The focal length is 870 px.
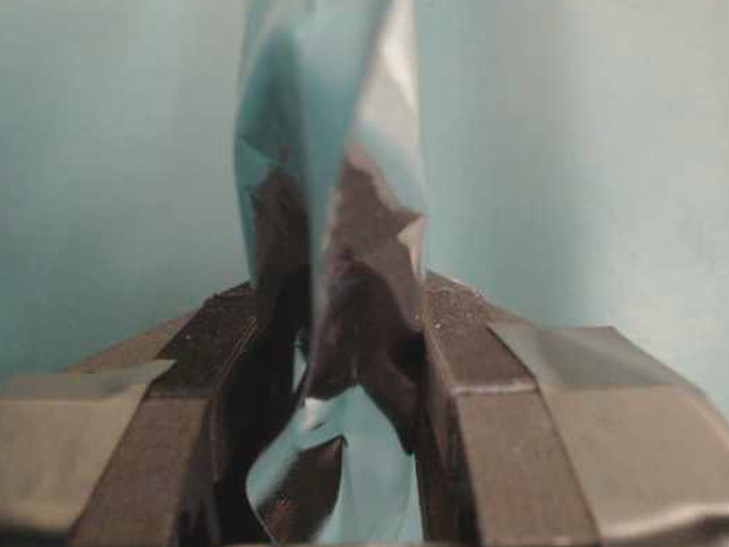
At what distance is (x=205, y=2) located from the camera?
212 mm

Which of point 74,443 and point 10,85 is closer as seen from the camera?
point 74,443

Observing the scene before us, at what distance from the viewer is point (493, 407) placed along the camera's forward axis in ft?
0.280

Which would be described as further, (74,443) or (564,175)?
(564,175)

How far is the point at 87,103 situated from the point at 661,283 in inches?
4.99

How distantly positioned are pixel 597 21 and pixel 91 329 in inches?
5.48

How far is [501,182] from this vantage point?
183 millimetres

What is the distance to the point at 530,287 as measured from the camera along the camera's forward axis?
16.8cm

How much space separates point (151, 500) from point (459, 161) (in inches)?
4.91

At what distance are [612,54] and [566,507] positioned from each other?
6.19 inches

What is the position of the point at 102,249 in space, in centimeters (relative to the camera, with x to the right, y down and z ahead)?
(-5.1, -0.5, 17.0)

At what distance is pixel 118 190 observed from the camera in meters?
0.178

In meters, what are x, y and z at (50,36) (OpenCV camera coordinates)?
(-0.073, -0.055, 0.203)

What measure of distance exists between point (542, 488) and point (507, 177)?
0.117 meters

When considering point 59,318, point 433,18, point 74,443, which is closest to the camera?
point 74,443

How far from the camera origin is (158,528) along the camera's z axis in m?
0.073

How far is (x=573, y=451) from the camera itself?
0.078 m

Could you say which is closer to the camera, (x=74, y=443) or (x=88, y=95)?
(x=74, y=443)

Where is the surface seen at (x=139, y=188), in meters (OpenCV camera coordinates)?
(-0.046, -0.017, 0.179)

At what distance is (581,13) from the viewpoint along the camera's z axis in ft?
0.702

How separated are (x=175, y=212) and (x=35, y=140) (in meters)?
0.037

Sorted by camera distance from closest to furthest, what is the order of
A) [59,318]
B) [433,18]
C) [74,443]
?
[74,443]
[59,318]
[433,18]

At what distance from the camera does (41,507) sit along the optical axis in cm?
7.4
